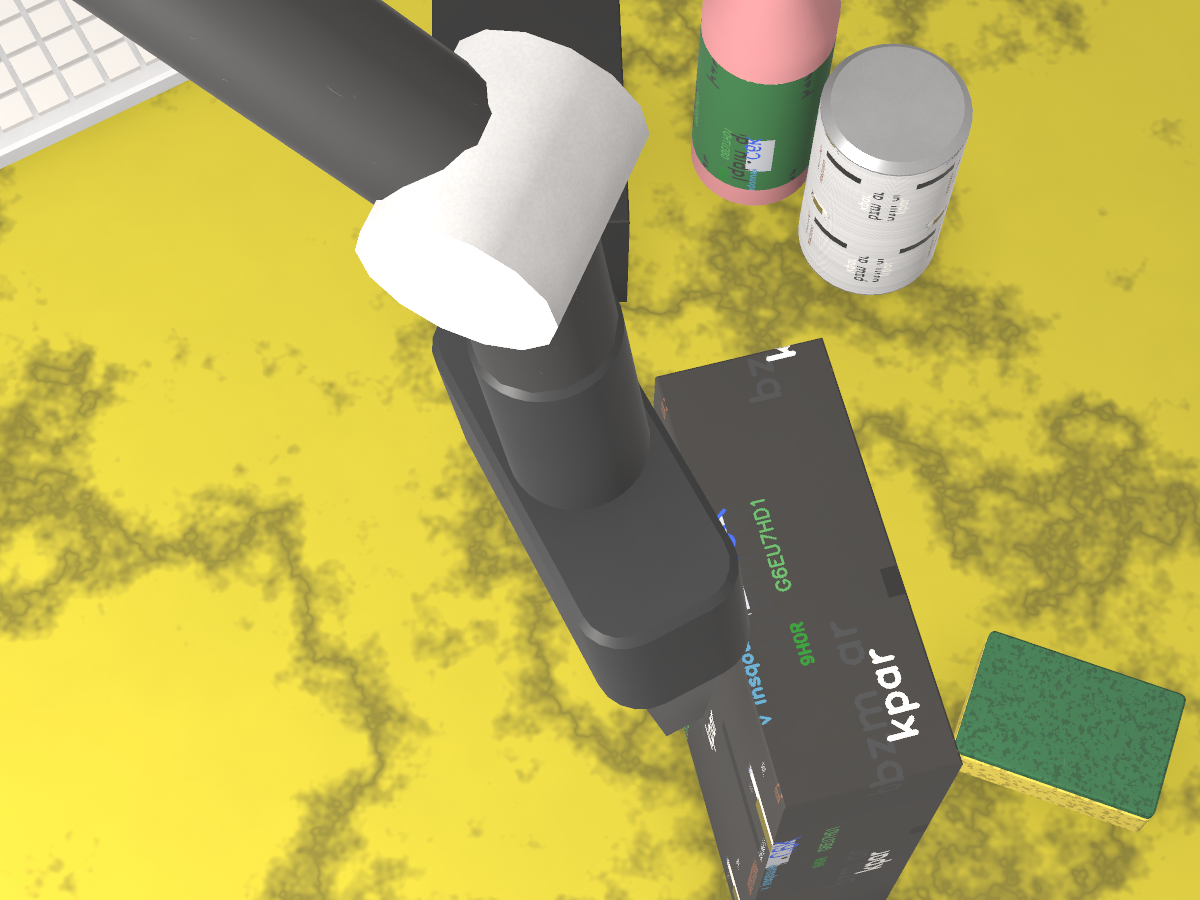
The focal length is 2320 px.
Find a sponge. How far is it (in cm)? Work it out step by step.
Position in the image: (1068, 731)
Opposite edges: (966, 698), (1167, 766)
Apparent size = √((1167 − 966)² + (766 − 698)²) = 212 px
Physical size ≈ 8.8 cm
Distance = focal length × physical size ÷ apparent size = 2320 × 8.8 ÷ 212 = 96.3 cm
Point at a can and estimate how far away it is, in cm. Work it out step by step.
Position in the image: (882, 167)
Opposite edges: (811, 151), (952, 186)
Apparent size = √((952 − 811)² + (186 − 151)²) = 145 px
Physical size ≈ 6.4 cm
Distance = focal length × physical size ÷ apparent size = 2320 × 6.4 ÷ 145 = 102.4 cm
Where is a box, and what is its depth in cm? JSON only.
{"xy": [825, 648], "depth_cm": 79.8}
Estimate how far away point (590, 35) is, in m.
1.060
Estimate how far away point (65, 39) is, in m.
1.132
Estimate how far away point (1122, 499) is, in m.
1.059
